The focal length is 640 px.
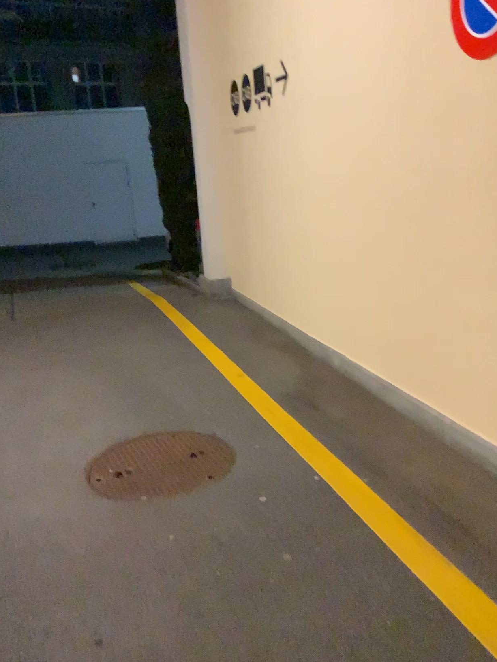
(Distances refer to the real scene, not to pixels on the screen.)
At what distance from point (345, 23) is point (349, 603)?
3.10 metres

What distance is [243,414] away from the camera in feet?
12.6

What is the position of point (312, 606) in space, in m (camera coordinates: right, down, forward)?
(0.21, 0.92, 2.15)

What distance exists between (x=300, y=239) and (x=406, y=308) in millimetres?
1565

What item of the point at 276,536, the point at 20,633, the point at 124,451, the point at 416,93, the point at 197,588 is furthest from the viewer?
the point at 124,451

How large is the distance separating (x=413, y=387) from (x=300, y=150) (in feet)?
6.61

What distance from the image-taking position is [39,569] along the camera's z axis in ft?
8.11

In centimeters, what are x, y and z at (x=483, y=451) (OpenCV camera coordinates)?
(110, 57, 302)

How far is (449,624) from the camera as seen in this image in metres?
2.03

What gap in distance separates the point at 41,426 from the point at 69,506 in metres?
1.04

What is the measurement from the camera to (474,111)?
8.83ft

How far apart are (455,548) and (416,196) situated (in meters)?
1.72

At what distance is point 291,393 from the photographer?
4.10 m

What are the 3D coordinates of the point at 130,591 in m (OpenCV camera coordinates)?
(-0.42, 0.93, 2.31)

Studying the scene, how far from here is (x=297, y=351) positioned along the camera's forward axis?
496 cm

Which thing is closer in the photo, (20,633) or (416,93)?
(20,633)

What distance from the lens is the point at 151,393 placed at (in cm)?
428

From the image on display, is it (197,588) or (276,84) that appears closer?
(197,588)

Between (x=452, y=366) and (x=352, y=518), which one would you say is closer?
(x=352, y=518)

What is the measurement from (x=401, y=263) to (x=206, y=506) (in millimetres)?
1669

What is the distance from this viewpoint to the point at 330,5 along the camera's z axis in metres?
3.84

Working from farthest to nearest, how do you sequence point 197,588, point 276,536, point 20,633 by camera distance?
1. point 276,536
2. point 197,588
3. point 20,633

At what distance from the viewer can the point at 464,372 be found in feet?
10.0
